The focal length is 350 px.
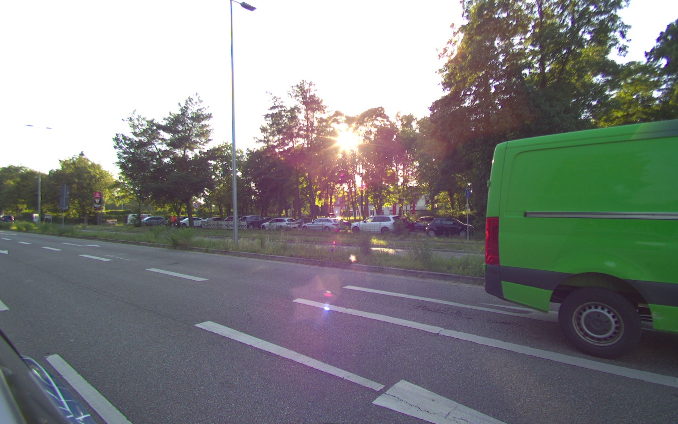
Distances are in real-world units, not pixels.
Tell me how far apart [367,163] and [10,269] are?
37.0 metres

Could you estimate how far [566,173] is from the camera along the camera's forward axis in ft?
12.5

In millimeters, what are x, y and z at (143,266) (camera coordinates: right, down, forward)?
(-5715, 1632, 10558)

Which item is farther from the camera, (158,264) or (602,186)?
(158,264)

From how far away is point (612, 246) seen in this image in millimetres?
3484

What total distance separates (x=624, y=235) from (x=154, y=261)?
1214cm

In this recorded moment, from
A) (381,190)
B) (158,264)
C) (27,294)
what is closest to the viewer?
(27,294)

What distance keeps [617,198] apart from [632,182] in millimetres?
186

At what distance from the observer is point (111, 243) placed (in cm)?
2000

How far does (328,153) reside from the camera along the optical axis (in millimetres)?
47819

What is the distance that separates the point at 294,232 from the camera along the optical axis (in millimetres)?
31277

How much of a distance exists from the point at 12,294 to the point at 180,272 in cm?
326

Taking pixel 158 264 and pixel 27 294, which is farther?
pixel 158 264

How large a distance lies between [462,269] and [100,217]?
69878mm

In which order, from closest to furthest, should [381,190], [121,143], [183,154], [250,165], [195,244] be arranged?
[195,244], [121,143], [183,154], [381,190], [250,165]

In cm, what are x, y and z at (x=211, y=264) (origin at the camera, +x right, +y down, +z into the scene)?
(-372, 160, 1073)

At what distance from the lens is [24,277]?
29.3 ft

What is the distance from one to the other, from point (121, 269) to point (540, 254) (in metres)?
10.4

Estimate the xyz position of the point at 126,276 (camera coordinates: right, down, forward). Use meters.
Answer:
(-5.19, 1.60, 8.83)

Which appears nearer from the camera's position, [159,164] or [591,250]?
[591,250]

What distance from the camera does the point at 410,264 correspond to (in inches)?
342

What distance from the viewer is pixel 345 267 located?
9463mm

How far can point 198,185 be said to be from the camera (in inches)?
1470
